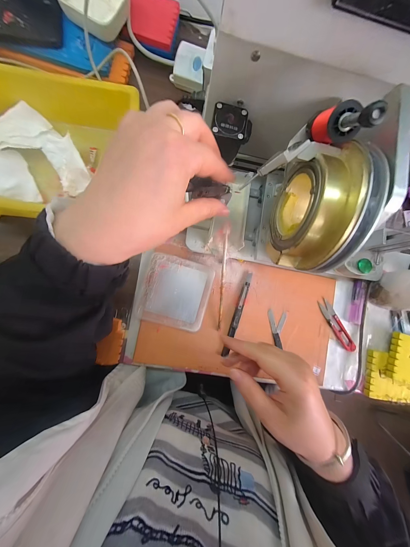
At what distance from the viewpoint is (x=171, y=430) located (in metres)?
0.231

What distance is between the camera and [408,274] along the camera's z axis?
31.4 cm

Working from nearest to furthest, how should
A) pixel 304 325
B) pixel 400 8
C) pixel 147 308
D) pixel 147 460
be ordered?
pixel 400 8, pixel 147 460, pixel 147 308, pixel 304 325

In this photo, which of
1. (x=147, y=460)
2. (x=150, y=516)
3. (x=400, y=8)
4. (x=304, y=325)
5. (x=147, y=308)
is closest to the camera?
(x=400, y=8)

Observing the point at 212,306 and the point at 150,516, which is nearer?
the point at 150,516

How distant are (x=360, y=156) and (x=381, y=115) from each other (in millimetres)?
27

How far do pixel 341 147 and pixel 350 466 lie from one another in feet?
0.983

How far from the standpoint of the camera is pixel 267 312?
0.346 meters

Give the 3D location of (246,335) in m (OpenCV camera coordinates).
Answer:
(0.067, 0.101, 0.331)

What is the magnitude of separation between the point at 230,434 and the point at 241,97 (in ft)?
1.380

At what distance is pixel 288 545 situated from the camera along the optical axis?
0.165 meters

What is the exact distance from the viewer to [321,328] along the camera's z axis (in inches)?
14.02

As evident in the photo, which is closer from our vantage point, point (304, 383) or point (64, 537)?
point (64, 537)

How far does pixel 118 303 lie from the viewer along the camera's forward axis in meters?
0.315

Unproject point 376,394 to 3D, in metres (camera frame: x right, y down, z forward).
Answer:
(0.299, 0.211, 0.352)

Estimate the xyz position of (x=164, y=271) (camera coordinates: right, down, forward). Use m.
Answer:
(-0.064, -0.004, 0.323)

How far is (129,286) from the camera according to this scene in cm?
31.9

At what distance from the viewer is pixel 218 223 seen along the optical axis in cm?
31.6

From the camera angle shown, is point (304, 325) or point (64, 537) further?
point (304, 325)

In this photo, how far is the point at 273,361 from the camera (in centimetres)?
19.9

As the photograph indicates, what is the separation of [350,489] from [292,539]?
0.247ft

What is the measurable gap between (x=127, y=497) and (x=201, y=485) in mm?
71

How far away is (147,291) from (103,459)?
19.4 centimetres
